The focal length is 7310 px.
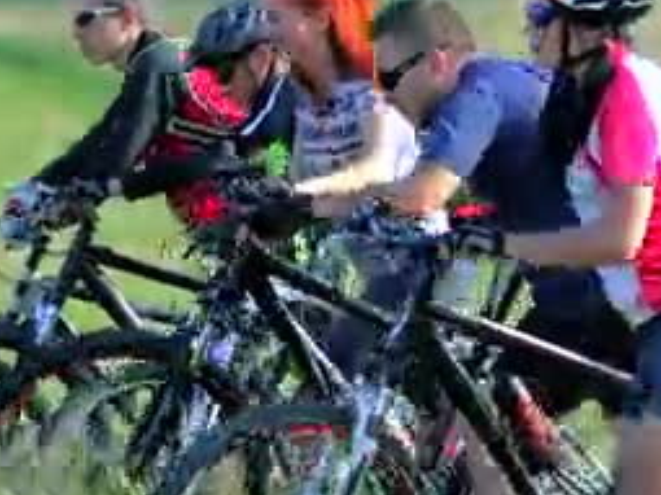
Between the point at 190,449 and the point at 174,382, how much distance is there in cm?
185

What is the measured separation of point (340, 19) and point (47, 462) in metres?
1.50

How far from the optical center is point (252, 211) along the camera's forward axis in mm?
19469

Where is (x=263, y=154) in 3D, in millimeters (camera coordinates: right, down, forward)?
(-208, -289, 22595)

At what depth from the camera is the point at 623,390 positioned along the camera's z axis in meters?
19.1

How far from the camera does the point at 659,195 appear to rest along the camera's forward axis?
59.1 feet

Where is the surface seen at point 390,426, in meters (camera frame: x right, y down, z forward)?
(0.15, 0.44, 18.16)

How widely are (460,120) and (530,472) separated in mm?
1046

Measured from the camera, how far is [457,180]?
18.6m

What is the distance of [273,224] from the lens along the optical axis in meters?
19.5

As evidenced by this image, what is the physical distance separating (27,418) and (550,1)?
3.11 m

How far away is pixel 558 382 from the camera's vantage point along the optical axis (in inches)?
764

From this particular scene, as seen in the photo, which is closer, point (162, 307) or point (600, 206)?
point (600, 206)

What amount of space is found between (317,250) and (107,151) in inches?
33.5

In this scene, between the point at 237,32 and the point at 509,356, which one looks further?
the point at 237,32

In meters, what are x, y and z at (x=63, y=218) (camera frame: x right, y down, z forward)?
(-0.81, -0.09, 22.18)

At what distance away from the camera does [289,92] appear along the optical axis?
22.8 metres

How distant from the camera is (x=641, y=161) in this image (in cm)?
1763

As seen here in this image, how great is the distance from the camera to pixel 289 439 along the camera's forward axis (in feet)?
58.8

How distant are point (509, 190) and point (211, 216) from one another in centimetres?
310

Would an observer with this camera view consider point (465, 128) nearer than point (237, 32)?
Yes
